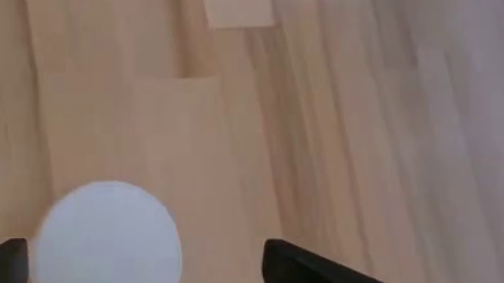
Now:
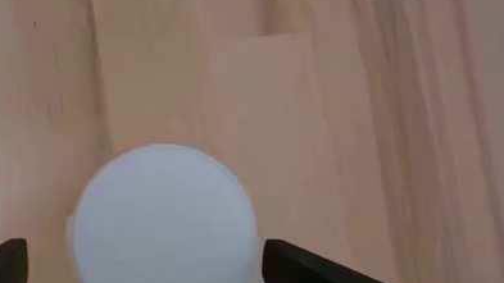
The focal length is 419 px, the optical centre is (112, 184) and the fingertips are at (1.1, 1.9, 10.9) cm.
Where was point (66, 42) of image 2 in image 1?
[10, 83]
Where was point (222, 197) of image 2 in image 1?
[152, 225]
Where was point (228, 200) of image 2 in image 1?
[157, 227]
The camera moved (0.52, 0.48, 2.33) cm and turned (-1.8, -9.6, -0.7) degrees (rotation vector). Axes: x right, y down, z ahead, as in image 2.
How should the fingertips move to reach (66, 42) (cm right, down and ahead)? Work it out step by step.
In image 1: (10, 83)
Lens distortion: small
With the camera's turn undone = (10, 83) rotated by (1.8, 9.6, 0.7) degrees = (83, 71)
Shift in y = 71 - 42 = 29 px
Pixels from centre = 71 - 184 = -113 px
Depth = (focal length × move down - pixels from centre × move ahead) / shift = (419 × 0.48 - (-113) × 2.33) / 29 = (201.12 - (-263.29)) / 29 = 464.41 / 29 = 16.0 cm
Right of the camera = (x - centre x) × depth / focal length = (66 - 112) × 16.0 / 419 = -1.8 cm
Down from the camera = (y - centre y) × depth / focal length = (42 - 184) × 16.0 / 419 = -5.4 cm
Offset = (right, down, depth) - fingertips = (-1.8, -5.4, 16.0) - (1.1, 1.9, 10.9) = (-2.9, -7.3, 5.1) cm
Would closing now pinch that exact spot? no
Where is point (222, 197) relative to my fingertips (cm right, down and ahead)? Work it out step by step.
In image 1: (152, 225)
Lens distortion: small, but there's too little parallax to triangulate reliably
Estimated depth ≈ 10.0 cm
Right of the camera = (x - centre x) × depth / focal length = (222 - 112) × 10.0 / 419 = 2.6 cm
Down from the camera = (y - centre y) × depth / focal length = (197 - 184) × 10.0 / 419 = 0.3 cm
Offset = (right, down, depth) - fingertips = (2.6, 0.3, 10.0) - (1.1, 1.9, 10.9) = (1.5, -1.6, -0.9) cm
Would closing now pinch that exact spot? maybe
